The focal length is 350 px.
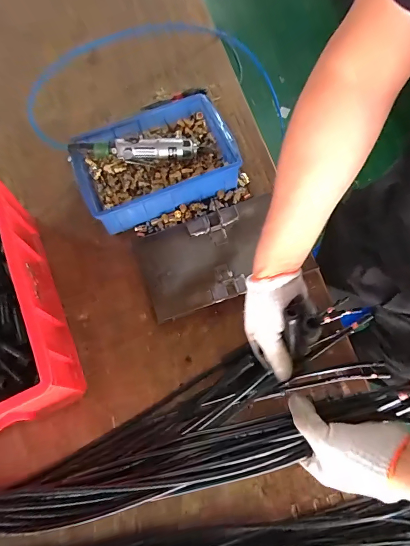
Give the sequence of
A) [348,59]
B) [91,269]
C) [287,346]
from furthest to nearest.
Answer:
[91,269] > [287,346] > [348,59]

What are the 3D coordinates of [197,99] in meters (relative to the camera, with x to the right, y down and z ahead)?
(-0.016, -0.352, 0.714)

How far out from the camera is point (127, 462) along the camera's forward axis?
1.671ft

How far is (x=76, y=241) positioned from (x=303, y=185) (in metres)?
0.460

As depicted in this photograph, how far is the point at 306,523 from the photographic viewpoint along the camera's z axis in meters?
0.463

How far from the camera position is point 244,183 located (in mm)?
713

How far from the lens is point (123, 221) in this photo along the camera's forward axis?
660mm

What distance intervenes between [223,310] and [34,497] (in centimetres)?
38.7

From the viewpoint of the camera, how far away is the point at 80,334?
24.36 inches

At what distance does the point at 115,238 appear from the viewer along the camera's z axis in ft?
2.242

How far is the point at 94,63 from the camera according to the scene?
0.795 meters

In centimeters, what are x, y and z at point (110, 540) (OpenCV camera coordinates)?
(-13.0, 36.9, 48.6)

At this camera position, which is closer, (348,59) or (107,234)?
(348,59)

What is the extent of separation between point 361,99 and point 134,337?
478 mm

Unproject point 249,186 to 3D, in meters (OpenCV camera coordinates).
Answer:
(0.090, -0.177, 0.718)

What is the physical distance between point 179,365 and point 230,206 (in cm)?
32.1

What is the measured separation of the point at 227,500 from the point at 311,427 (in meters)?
0.217

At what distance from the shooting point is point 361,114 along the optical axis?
35.9 centimetres

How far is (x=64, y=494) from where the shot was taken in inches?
19.26

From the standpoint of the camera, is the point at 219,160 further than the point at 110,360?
Yes

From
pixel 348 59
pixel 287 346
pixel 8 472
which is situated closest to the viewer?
pixel 348 59

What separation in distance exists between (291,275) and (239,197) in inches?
11.81

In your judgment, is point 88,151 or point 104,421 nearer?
point 104,421
